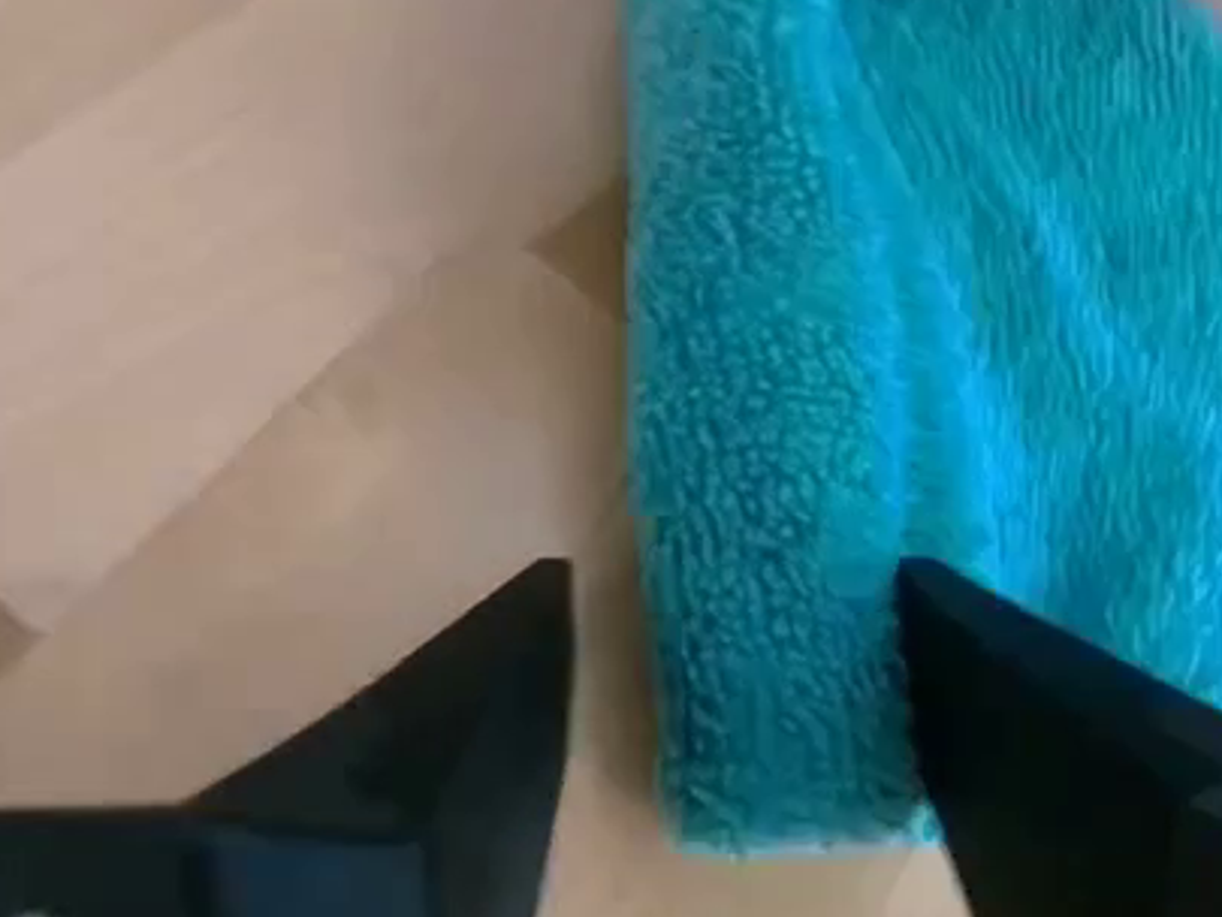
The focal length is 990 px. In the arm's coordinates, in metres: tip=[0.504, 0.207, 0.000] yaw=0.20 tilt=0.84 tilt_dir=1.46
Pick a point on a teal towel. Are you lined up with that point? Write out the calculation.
Teal towel: pixel (1099, 336)
Where the gripper would land if lowered vertically: (734, 604)
Error right in the picture ≈ 0.056 m
Error up in the picture ≈ 0.043 m
Picture right, in the arm's axes = (cos(yaw), sin(yaw)) = (cos(0.20), sin(0.20)) = (0.980, 0.199)
Picture up, in the arm's axes = (-sin(yaw), cos(yaw)) = (-0.199, 0.980)
Move = error right × picture right + error up × picture up = 0.056 × (0.980, 0.199) + 0.043 × (-0.199, 0.980) = (0.046, 0.053) m
Target = tip + move = (0.504, 0.207) + (0.046, 0.053) = (0.550, 0.260) m
Distance to move = √(0.046² + 0.053²) = 0.070 m
Lined up (within 0.02 m)? 0.070 ≥ 0.02, so no
